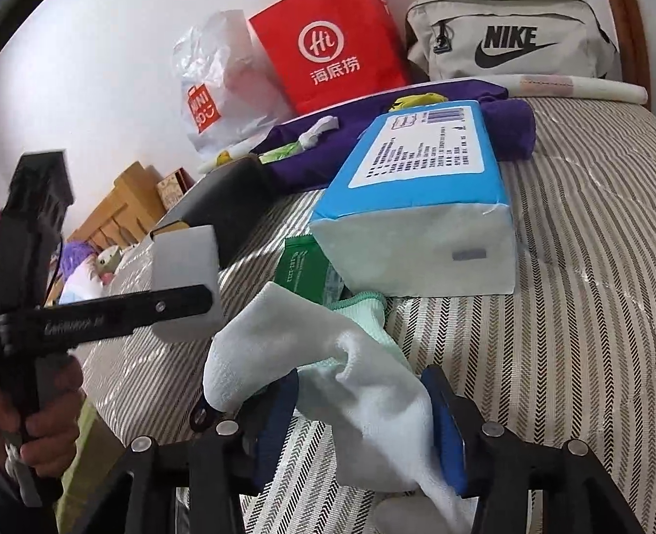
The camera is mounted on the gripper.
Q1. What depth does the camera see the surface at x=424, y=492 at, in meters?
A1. 0.077m

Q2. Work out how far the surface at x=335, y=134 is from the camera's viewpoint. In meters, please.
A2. 0.421m

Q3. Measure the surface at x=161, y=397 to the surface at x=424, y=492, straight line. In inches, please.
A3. 7.5in

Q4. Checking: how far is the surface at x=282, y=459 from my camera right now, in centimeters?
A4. 11.8cm

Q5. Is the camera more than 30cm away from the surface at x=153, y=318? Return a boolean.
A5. false

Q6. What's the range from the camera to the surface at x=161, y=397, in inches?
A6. 7.2in

